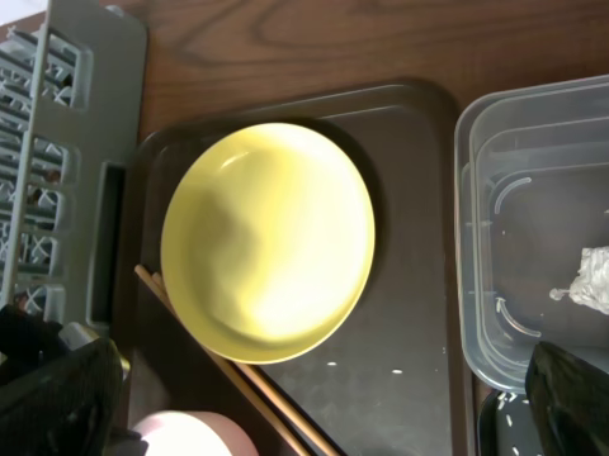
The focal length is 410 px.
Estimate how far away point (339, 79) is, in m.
0.34
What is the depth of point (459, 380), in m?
0.26
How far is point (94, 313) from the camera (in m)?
0.36
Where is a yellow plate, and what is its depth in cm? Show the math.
Location: (269, 229)
Edges: (267, 124), (267, 362)
Apparent span = 362 - 124 = 238 px
Physical span ~ 18.6 cm
Distance from the camera = focal length * physical span / apparent span = 410 * 18.6 / 238 = 32.0 cm
